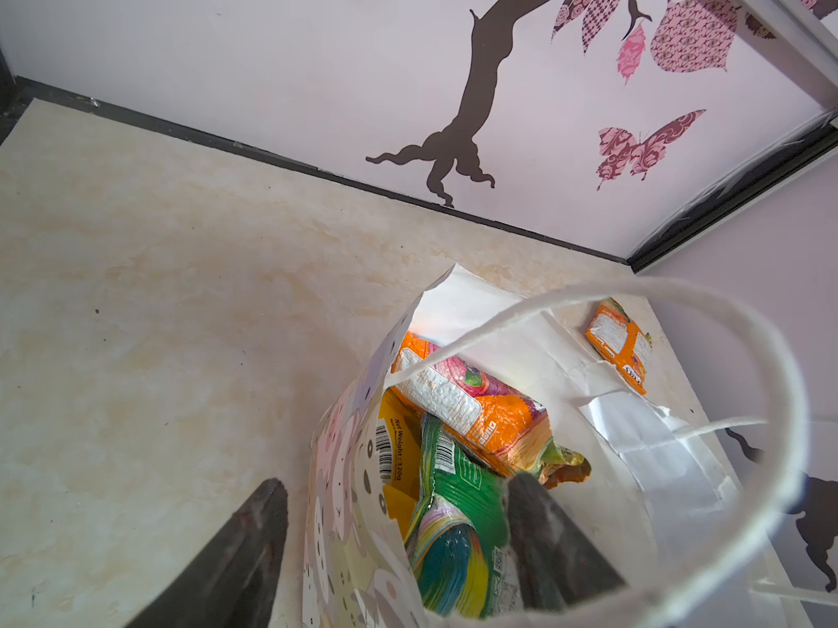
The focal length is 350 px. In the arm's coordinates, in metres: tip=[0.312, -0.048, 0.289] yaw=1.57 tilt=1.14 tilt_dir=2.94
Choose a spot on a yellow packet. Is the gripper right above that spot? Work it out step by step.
Yellow packet: at (399, 450)
Spot straight below the gripper: (267, 550)
Error right in the picture ≈ 0.059 m
Error up in the picture ≈ 0.048 m
Picture right, in the arm's axes = (cos(yaw), sin(yaw)) = (cos(1.57), sin(1.57)) = (0.001, 1.000)
Picture up, in the arm's axes = (-sin(yaw), cos(yaw)) = (-1.000, 0.001)
Move = error right × picture right + error up × picture up = 0.059 × (0.001, 1.000) + 0.048 × (-1.000, 0.001) = (-0.048, 0.059) m
Target = tip + move = (0.312, -0.048) + (-0.048, 0.059) = (0.264, 0.011) m
Distance to move = √((-0.048)² + 0.059²) = 0.076 m
Lined up (within 0.02 m)? 0.076 ≥ 0.02, so no
